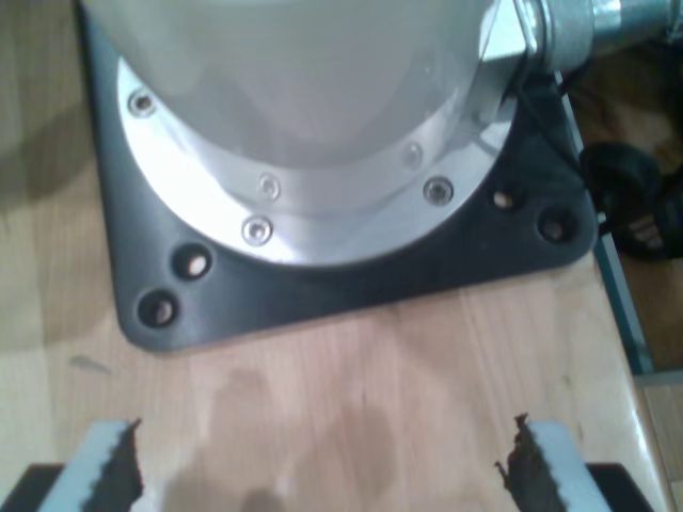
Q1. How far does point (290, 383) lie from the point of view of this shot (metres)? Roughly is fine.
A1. 0.19

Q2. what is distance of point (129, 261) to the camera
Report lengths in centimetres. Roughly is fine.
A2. 20

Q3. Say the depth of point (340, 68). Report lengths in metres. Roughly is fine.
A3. 0.12

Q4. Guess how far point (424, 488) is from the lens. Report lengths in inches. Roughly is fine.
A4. 7

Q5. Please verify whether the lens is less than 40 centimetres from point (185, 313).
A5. Yes.

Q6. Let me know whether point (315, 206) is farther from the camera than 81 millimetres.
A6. Yes.

